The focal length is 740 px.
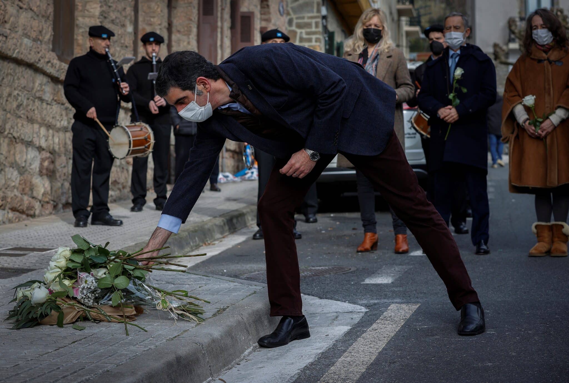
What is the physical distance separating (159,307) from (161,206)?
6090mm

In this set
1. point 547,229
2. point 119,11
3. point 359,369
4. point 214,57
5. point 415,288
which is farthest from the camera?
point 214,57

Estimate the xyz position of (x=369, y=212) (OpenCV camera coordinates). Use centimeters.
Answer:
(79, 19, 678)

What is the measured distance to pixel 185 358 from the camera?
10.5ft

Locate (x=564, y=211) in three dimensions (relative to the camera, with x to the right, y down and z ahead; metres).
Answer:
(2.42, 0.17, 6.37)

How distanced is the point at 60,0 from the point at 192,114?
6896 millimetres

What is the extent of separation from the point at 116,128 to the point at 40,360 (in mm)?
5249

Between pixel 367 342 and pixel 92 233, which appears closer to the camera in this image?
pixel 367 342

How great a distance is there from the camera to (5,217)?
7.90 metres

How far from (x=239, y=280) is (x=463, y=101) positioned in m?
2.76

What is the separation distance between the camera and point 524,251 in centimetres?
652

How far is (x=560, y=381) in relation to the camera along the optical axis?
3.03m

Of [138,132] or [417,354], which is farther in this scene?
[138,132]

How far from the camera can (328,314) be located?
448cm

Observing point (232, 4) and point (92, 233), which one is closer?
point (92, 233)

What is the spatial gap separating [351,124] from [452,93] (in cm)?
317

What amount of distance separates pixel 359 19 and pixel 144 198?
13.9 feet

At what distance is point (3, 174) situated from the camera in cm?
780

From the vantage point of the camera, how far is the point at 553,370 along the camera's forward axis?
318 centimetres

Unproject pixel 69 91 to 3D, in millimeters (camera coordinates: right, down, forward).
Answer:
(-2314, -1080, 7910)

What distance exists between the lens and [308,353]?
12.0 feet

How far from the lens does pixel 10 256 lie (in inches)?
231

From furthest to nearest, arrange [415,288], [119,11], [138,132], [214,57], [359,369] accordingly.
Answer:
[214,57] > [119,11] > [138,132] > [415,288] > [359,369]
